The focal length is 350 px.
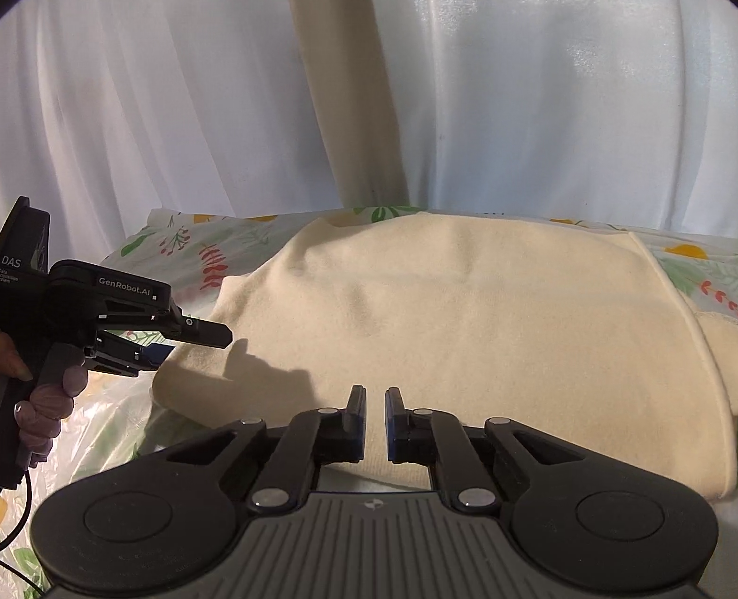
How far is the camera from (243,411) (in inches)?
7.64

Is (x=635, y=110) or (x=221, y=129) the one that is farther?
(x=221, y=129)

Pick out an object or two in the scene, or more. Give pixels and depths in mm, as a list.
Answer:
- floral plastic sheet (191, 239): 515 mm
- beige pillar (351, 112): 408 mm
- cream garment (463, 324): 238 mm

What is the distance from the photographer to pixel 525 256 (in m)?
0.299

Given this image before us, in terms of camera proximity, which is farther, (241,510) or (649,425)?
(649,425)

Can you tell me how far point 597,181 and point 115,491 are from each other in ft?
1.633

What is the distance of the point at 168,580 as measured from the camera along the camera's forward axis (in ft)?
0.101

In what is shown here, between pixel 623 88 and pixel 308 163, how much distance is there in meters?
0.434

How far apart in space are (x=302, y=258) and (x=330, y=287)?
0.233ft

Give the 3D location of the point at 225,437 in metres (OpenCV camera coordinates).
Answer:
(-0.036, 0.034, 0.078)

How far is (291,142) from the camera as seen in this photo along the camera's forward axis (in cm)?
46.2

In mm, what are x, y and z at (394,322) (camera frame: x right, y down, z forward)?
(18, 17, 253)

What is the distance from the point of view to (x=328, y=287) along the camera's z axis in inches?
11.64

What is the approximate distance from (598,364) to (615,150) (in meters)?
0.306

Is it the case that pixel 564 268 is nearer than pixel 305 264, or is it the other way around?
pixel 564 268

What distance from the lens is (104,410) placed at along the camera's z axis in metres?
0.243

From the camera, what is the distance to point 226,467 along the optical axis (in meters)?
0.062

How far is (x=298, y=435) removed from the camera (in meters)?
0.080
